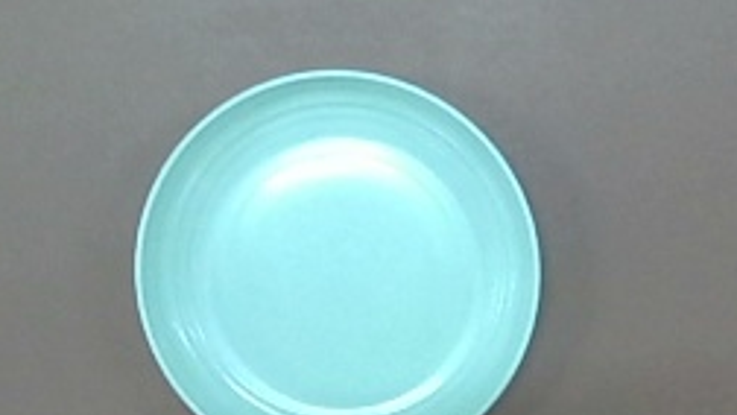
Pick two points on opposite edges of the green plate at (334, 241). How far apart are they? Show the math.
Physical span ≈ 19.7 cm
Edge pixels: (135, 271), (539, 271)
Span in pixels = 539 − 135 = 404 px
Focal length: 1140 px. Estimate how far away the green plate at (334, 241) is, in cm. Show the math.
Distance = focal length × physical span ÷ span in pixels = 1140 × 19.7 ÷ 404 = 55.6 cm
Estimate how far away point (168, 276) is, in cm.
55.9
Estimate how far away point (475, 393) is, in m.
0.572
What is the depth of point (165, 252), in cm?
55.7
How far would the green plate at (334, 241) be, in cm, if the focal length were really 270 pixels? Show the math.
Distance = focal length × physical span ÷ span in pixels = 270 × 19.7 ÷ 404 = 13.2 cm
